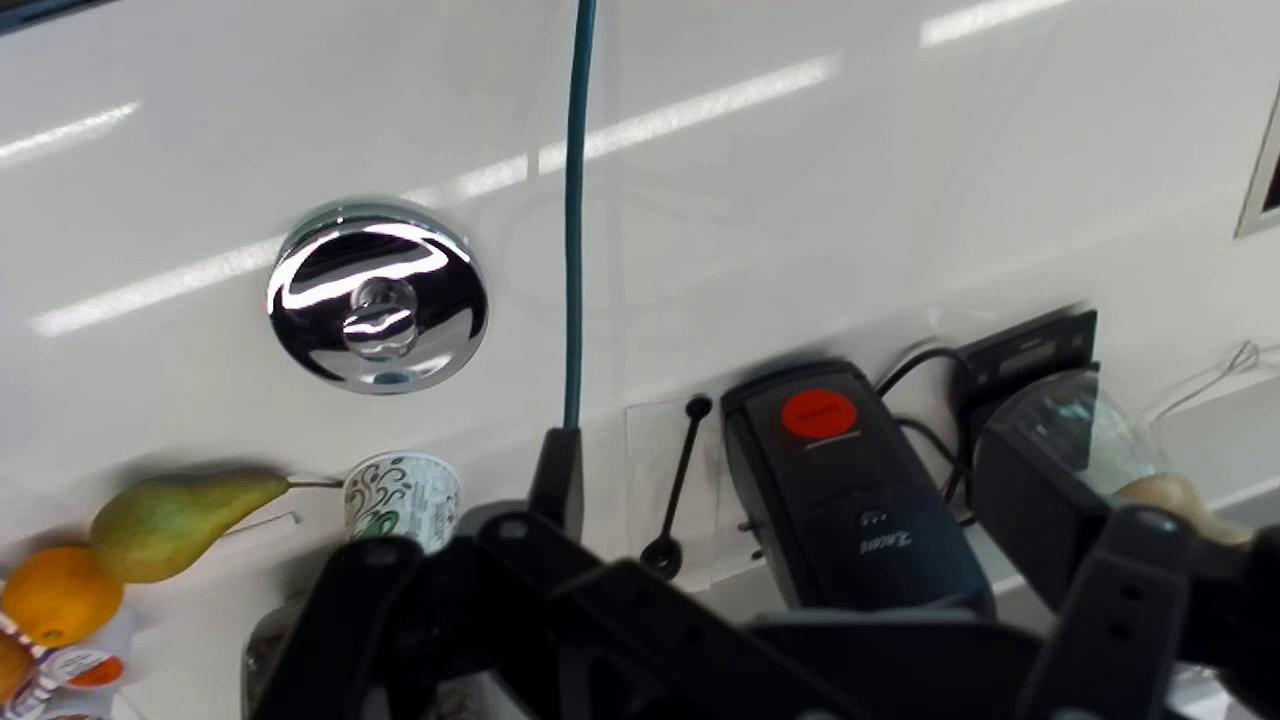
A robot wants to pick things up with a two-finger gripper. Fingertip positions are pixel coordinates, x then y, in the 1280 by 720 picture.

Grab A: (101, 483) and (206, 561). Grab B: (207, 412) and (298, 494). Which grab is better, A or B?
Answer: A

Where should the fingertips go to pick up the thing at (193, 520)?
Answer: [[109, 483], [219, 550]]

